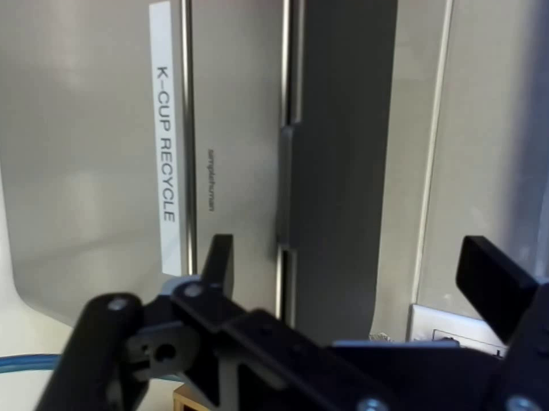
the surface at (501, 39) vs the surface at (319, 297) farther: the surface at (501, 39)
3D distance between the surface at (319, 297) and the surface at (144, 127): 11.2 centimeters
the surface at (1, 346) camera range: 28.3 centimeters
